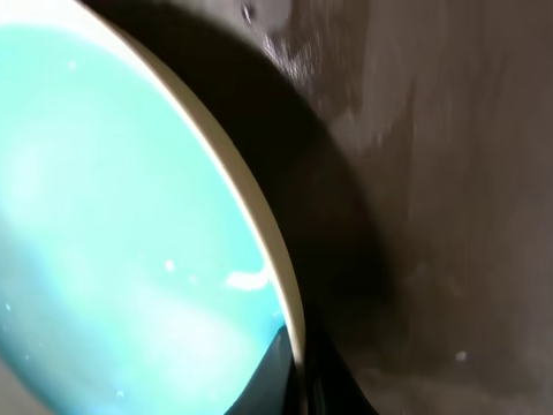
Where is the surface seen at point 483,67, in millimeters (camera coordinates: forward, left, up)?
(65, -38, 26)

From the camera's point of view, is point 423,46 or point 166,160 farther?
point 166,160

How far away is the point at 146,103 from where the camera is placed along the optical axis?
94 millimetres

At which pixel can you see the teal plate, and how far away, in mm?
(89,231), 122 mm

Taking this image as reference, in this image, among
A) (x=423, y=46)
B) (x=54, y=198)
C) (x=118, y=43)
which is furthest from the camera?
(x=54, y=198)

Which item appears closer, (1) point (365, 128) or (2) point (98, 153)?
(1) point (365, 128)

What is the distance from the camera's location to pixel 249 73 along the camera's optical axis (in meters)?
0.086

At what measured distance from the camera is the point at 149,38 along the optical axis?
94mm

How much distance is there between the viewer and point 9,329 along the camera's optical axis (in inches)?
6.56

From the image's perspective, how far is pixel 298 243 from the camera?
94mm

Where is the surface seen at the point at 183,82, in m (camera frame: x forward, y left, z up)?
(0.093, 0.023, 0.031)

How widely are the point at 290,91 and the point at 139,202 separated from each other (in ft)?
0.178

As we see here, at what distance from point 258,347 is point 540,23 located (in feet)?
0.320

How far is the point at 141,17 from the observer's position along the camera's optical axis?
0.094 meters

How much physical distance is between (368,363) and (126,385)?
0.315ft

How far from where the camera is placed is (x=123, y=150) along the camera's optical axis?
4.07 inches

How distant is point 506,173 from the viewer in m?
0.069

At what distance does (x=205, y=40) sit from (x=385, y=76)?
1.68 inches

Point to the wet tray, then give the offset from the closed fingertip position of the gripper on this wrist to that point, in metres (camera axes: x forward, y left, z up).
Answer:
(514, 173), offset (-0.027, -0.039, 0.041)
